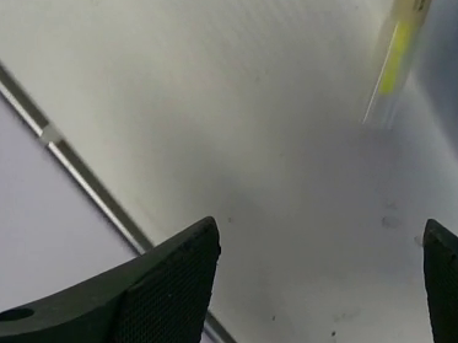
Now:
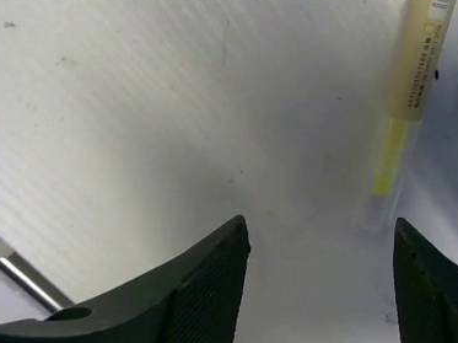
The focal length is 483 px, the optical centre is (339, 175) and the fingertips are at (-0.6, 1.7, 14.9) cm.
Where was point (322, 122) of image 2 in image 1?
[340, 27]
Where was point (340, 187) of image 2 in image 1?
[351, 87]
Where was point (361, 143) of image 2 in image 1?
[372, 47]
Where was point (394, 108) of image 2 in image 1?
[402, 12]
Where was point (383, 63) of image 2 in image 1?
out of view
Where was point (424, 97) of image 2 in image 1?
[427, 4]
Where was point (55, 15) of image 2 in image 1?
out of view
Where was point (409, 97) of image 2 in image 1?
[414, 1]
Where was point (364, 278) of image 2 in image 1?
[366, 177]
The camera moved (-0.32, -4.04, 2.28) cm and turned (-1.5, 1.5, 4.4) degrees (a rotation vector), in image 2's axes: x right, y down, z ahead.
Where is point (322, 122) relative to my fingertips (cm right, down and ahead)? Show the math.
Match in image 1: (340, 27)
Lens distortion: small
With the camera's turn undone = (340, 27) rotated by (1.5, -1.5, -4.4) degrees = (315, 14)
Shift in y = 14 − 122 = -108 px
Pixels from centre = 14 − 175 = -161 px
Depth = (focal length × move down − pixels from centre × move ahead) ÷ shift = (483 × (-4.04) − (-161) × 2.28) ÷ (-108) = (-1951.32 − (-367.08)) ÷ (-108) = -1584.24 ÷ (-108) = 14.7 cm
Right of the camera = (x − centre x) × depth ÷ focal length = (322 − 339) × 14.7 ÷ 483 = -0.5 cm
Down from the camera = (y − centre y) × depth ÷ focal length = (122 − 175) × 14.7 ÷ 483 = -1.6 cm
Offset = (right, down, depth) − fingertips = (-0.5, -1.6, 14.7) − (-0.6, 1.7, 14.9) = (0.1, -3.3, -0.2) cm
Between the fingers? no
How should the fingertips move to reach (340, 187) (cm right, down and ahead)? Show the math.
Match in image 1: (351, 87)
Lens distortion: small
With the camera's turn undone = (351, 87) rotated by (1.5, -1.5, -4.4) degrees = (331, 74)
Shift in y = 74 − 187 = -113 px
Pixels from centre = 74 − 175 = -101 px
Depth = (focal length × move down − pixels from centre × move ahead) ÷ shift = (483 × (-4.04) − (-101) × 2.28) ÷ (-113) = (-1951.32 − (-230.28)) ÷ (-113) = -1721.04 ÷ (-113) = 15.2 cm
Right of the camera = (x − centre x) × depth ÷ focal length = (340 − 339) × 15.2 ÷ 483 = 0.0 cm
Down from the camera = (y − centre y) × depth ÷ focal length = (187 − 175) × 15.2 ÷ 483 = 0.4 cm
Offset = (right, down, depth) − fingertips = (0.0, 0.4, 15.2) − (-0.6, 1.7, 14.9) = (0.6, -1.3, 0.3) cm
Between the fingers? maybe
